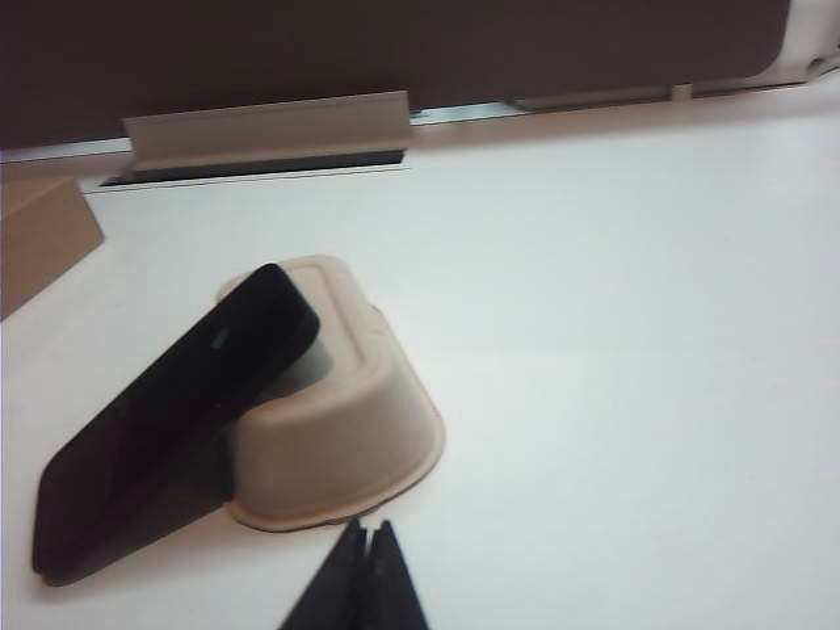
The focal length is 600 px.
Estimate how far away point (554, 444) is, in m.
0.293
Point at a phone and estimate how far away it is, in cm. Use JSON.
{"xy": [145, 471], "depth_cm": 25.9}
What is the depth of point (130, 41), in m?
0.739
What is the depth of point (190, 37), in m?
0.728
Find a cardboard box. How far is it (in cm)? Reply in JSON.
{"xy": [50, 229], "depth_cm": 52.1}
